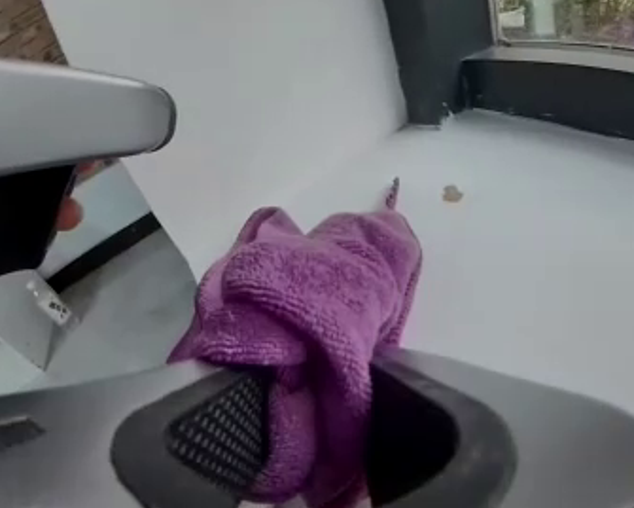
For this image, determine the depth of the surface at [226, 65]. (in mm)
It's roughly 159 mm from the lens.

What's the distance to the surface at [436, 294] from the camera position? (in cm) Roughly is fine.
Its depth is about 13 cm.

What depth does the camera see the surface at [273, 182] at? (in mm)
The surface at [273, 182] sits about 218 mm away.

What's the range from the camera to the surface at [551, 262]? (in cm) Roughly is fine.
Around 12 cm.

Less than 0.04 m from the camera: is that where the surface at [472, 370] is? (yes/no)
no

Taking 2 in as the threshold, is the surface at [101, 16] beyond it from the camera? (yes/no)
yes

